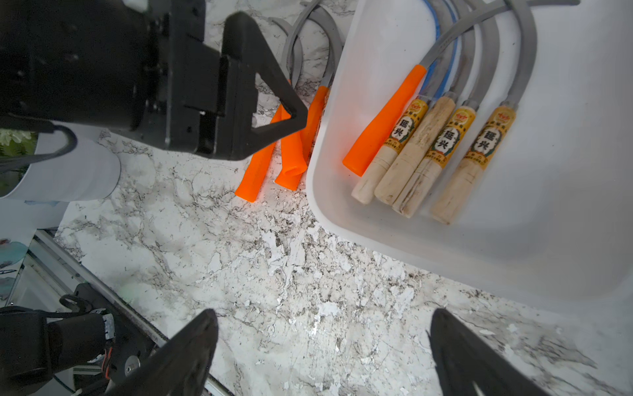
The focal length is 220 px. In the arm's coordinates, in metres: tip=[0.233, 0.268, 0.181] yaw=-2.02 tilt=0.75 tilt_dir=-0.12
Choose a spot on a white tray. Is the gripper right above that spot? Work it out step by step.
White tray: at (537, 241)
Where the gripper would land: (362, 280)
Error right in the image ≈ 0.168 m
Error up in the image ≈ 0.041 m
Image right, in the arm's axes = (cos(yaw), sin(yaw)) = (cos(-2.02), sin(-2.02)) = (-0.434, -0.901)
Image up, in the arm's axes = (-sin(yaw), cos(yaw)) = (0.901, -0.434)
Move = error right × image right + error up × image up = 0.168 × (-0.434, -0.901) + 0.041 × (0.901, -0.434) = (-0.036, -0.169) m
Goal = tip + move = (0.233, 0.268) + (-0.036, -0.169) = (0.197, 0.099) m
Length of the move = √((-0.036)² + (-0.169)²) = 0.173 m
Lined up (within 0.02 m)? 0.173 ≥ 0.02, so no
